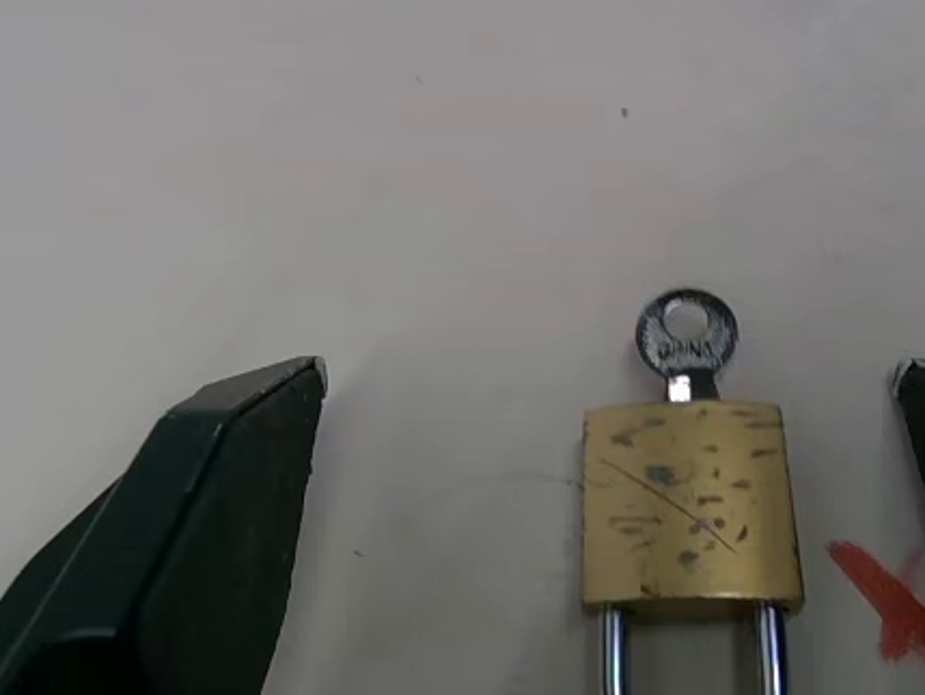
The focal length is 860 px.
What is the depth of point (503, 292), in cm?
11.3
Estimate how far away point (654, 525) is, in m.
0.087
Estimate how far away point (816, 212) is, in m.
0.112
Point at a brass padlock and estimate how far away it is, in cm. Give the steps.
Pixel: (688, 484)
Edge pixels: (585, 558), (794, 532)
Apparent size = √((794 - 585)² + (558 - 532)²) = 211 px
Real size ≈ 2.2 cm
Depth = focal length · real size / apparent size = 860 · 2.2 / 211 = 9.0 cm
